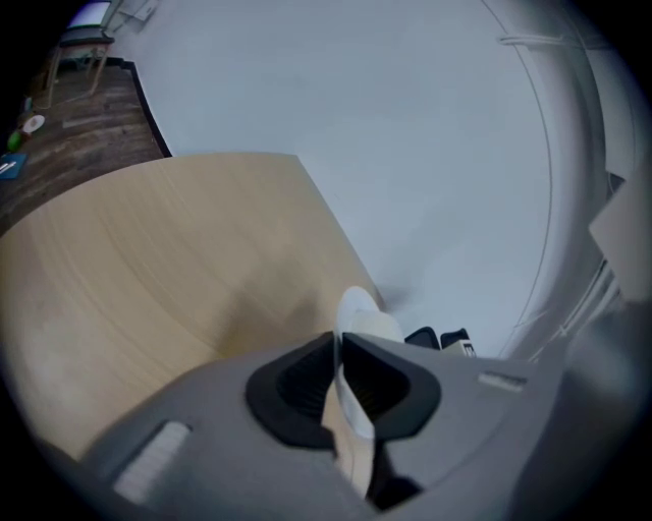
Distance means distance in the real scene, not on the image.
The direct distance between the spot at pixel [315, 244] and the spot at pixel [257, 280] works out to 23.0 cm.
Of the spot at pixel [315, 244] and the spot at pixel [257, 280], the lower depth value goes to the spot at pixel [257, 280].
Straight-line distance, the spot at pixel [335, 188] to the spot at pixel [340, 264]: 32.8 cm.
